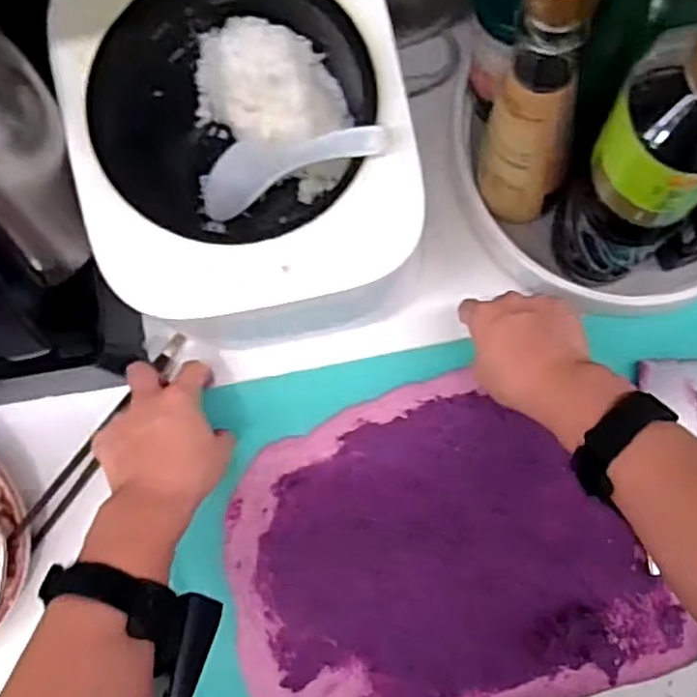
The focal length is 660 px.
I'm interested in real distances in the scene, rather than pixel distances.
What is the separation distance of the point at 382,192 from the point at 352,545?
27.0 cm

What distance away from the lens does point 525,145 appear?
465 millimetres

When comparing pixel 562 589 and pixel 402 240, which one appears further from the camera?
pixel 562 589

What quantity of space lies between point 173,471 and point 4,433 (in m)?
0.203

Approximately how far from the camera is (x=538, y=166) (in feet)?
1.574

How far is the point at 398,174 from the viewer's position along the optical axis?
1.465 feet

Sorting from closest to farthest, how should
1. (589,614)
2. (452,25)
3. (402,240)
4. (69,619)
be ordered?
(69,619), (402,240), (589,614), (452,25)

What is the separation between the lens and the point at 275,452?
1.837 feet

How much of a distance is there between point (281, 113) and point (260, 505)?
0.966 ft

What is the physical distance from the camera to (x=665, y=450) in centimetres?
33.3

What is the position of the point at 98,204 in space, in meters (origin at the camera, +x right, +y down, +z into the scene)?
(-0.148, -0.081, 0.462)

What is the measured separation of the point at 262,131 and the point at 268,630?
1.256 ft

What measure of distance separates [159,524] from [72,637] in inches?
3.81

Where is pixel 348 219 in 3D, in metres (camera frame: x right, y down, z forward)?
(0.004, -0.075, 0.439)

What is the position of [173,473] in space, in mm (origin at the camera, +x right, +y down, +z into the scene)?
(-114, 87, 455)

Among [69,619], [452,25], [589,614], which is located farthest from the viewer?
[452,25]

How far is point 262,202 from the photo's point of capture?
1.828 ft

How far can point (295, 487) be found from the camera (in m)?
0.546

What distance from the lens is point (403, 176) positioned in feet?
1.466

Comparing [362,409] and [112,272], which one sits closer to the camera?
[112,272]

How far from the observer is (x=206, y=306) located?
443 millimetres

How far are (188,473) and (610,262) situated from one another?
346 mm

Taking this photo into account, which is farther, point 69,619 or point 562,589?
point 562,589
